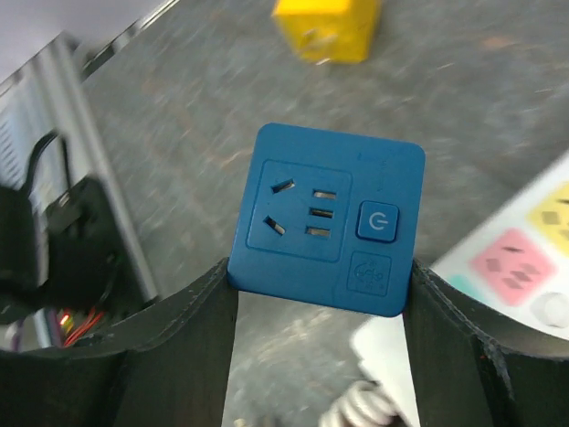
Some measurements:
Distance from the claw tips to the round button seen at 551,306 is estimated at 142 mm.
